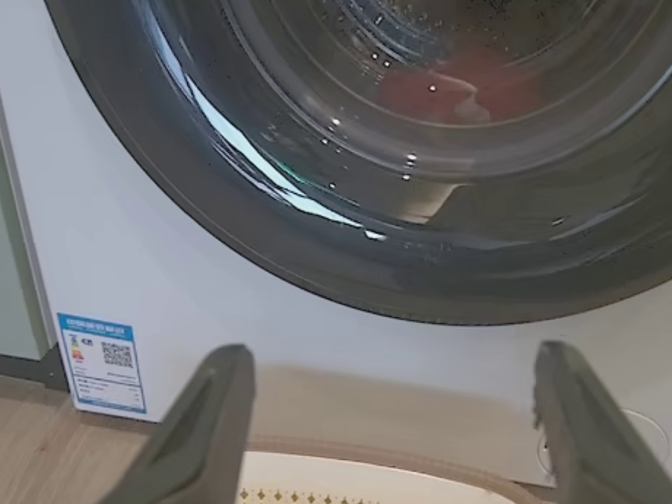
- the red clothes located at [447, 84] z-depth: 465 mm
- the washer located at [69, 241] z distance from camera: 590 mm
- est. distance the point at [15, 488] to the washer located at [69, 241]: 253 mm
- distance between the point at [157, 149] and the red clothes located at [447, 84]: 196 mm
